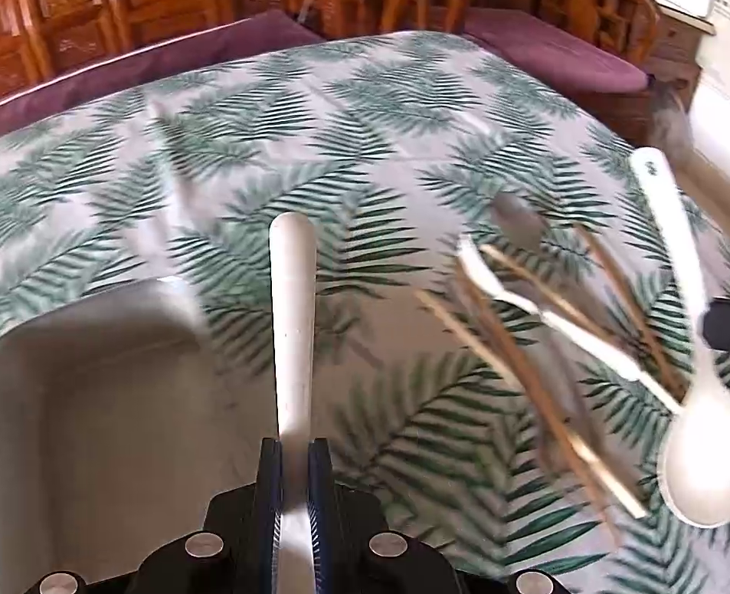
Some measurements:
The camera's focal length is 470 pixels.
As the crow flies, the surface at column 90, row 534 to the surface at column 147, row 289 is 133 millimeters.
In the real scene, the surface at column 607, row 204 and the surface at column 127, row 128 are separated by 495 millimeters, point to point.
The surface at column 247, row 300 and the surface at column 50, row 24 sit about 1109 millimeters from each other.
